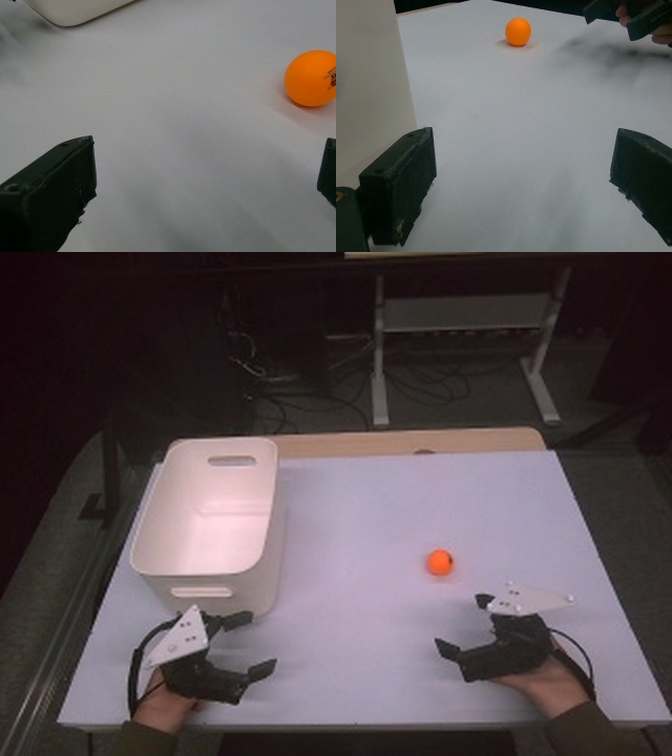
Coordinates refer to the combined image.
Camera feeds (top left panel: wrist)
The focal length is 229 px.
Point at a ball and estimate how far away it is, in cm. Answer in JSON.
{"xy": [315, 78], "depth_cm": 15.2}
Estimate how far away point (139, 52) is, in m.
0.242
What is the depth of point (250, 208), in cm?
13.0
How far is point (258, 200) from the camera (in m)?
0.132
